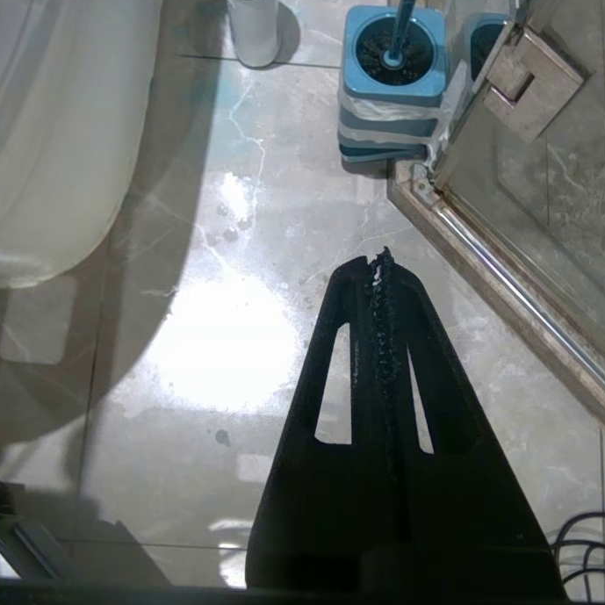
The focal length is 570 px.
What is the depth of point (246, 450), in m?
0.636
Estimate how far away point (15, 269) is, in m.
0.609
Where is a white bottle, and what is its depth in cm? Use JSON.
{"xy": [255, 29], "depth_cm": 65.9}
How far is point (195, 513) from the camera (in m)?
0.620
